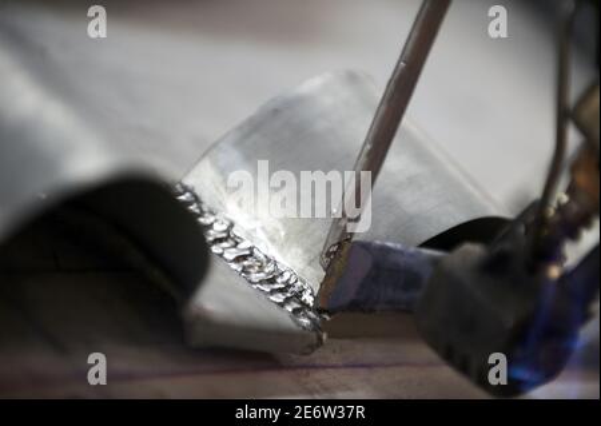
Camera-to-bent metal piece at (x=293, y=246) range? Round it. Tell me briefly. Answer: About 40 centimetres from the camera.
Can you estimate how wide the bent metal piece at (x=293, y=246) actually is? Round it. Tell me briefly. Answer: Looks like 7 centimetres.
